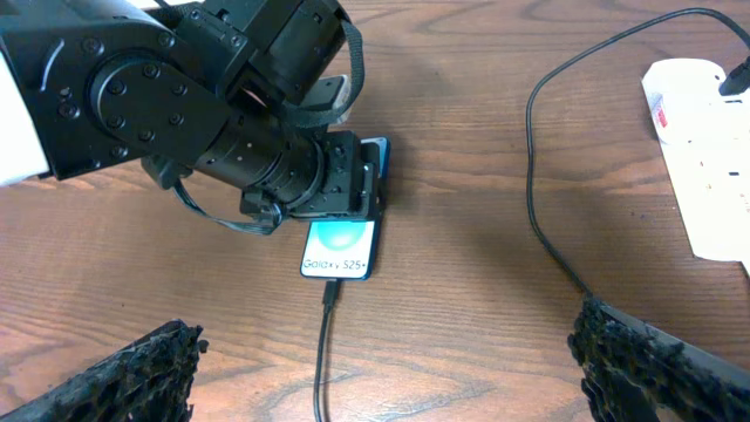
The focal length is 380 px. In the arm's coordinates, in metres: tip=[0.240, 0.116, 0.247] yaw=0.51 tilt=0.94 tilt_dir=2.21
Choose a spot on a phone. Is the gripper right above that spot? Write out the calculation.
Phone: at (342, 240)
Where the gripper would land: (424, 397)
Offset right in the picture: about -0.067 m
Offset up in the picture: about 0.132 m
Picture right, in the arm's axes = (cos(yaw), sin(yaw)) = (cos(0.51), sin(0.51)) = (0.873, 0.488)
Picture up, in the arm's axes = (-sin(yaw), cos(yaw)) = (-0.488, 0.873)
Move = offset right * picture right + offset up * picture up = -0.067 * (0.873, 0.488) + 0.132 * (-0.488, 0.873) = (-0.123, 0.083) m
Goal = tip + move = (0.240, 0.116) + (-0.123, 0.083) = (0.117, 0.199) m
Distance to move = sqrt((-0.123)^2 + 0.083^2) = 0.148 m
Lined up (within 0.02 m)? 0.148 >= 0.02, so no
